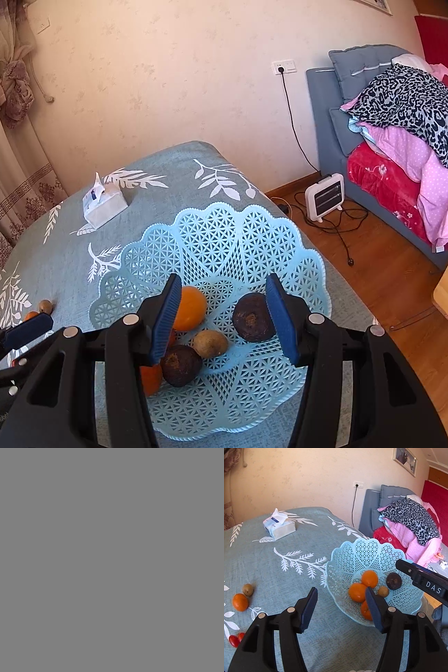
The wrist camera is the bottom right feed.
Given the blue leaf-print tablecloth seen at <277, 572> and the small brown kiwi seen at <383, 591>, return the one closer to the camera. The small brown kiwi
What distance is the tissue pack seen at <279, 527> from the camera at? 305mm
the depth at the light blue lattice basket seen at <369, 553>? 271mm
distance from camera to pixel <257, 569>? 225mm
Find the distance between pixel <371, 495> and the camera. 1259mm
